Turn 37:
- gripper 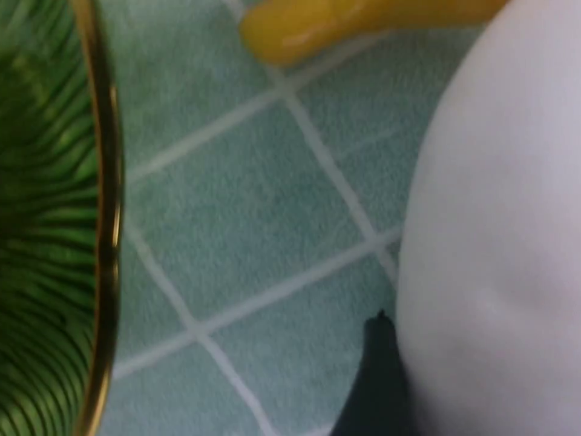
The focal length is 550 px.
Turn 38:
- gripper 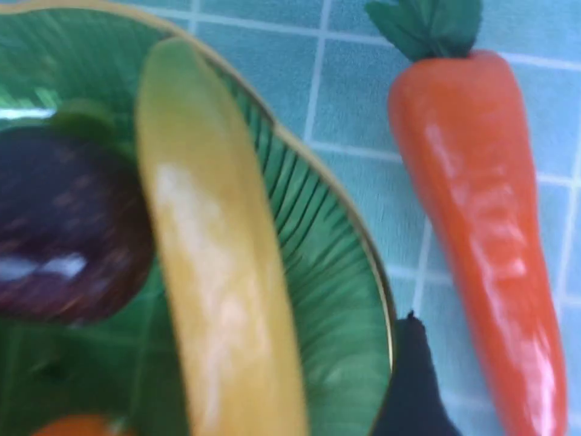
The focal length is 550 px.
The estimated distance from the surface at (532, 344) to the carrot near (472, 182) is 0.051 meters.
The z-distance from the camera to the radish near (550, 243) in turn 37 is 0.073 meters.
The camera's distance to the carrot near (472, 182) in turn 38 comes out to 0.159 meters.
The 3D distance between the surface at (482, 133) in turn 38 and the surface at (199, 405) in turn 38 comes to 0.109 meters.
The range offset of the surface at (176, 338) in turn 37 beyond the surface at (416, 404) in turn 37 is 0.048 meters.
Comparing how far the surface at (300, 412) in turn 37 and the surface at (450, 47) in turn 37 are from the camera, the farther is the surface at (300, 412) in turn 37.
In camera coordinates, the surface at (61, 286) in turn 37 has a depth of 0.132 meters.
